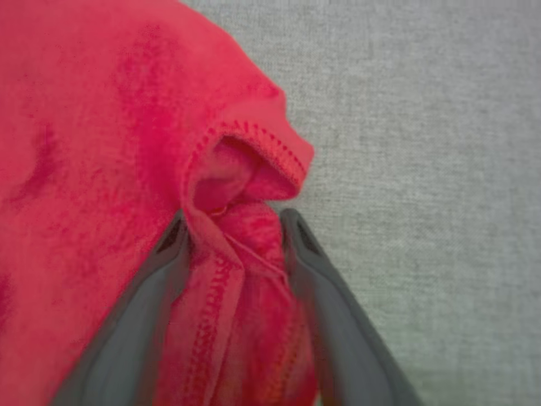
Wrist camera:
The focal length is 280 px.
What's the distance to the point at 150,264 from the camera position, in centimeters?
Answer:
7.6 centimeters
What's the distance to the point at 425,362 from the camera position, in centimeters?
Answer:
9.3 centimeters
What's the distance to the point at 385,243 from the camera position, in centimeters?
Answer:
10.0 centimeters
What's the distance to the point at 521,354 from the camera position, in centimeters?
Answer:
9.6 centimeters
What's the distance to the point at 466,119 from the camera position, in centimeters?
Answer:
11.3 centimeters
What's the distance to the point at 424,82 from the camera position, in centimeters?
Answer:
11.5 centimeters
